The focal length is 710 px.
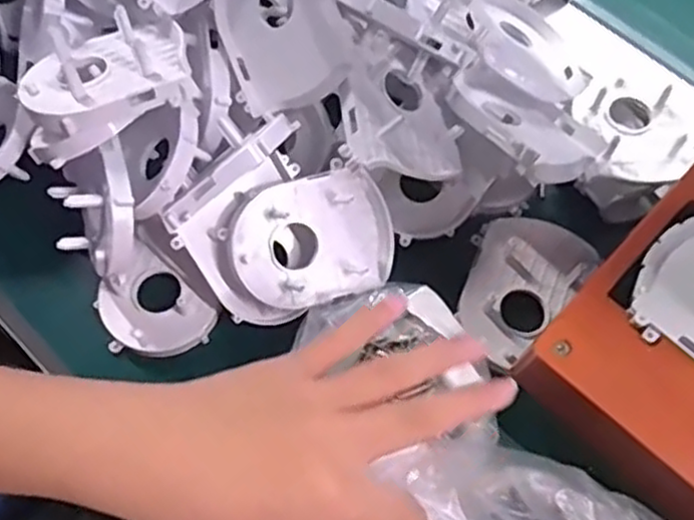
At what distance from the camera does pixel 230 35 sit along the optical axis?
0.37 metres

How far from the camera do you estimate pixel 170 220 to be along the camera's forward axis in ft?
1.11

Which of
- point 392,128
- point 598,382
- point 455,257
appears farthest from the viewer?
point 455,257

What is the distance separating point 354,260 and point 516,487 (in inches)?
5.30

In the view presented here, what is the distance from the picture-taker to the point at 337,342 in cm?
29.9

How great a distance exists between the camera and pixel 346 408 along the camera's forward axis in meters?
0.28

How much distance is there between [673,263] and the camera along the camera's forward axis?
32.1 centimetres

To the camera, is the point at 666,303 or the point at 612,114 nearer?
the point at 666,303

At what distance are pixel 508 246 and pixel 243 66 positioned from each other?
17.1 cm

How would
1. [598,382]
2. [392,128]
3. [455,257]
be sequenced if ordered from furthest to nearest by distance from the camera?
[455,257], [392,128], [598,382]

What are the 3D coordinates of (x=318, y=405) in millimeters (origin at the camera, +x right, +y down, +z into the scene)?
(-11, 57, 280)

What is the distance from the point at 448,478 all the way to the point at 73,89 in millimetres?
244

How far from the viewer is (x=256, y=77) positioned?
373mm

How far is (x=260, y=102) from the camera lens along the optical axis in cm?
37.1

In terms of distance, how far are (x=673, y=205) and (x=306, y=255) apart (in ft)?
0.57

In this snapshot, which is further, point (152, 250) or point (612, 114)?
point (612, 114)

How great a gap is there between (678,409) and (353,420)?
139 millimetres

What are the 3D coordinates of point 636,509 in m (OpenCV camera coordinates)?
(0.122, 0.106, 0.307)

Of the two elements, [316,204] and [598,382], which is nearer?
[598,382]

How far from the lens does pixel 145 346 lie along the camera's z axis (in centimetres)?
36.3

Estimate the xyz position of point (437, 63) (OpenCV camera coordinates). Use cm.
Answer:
(4.7, -10.2, 37.4)

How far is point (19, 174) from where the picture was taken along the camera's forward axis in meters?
0.37

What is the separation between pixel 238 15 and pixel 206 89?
1.63 inches
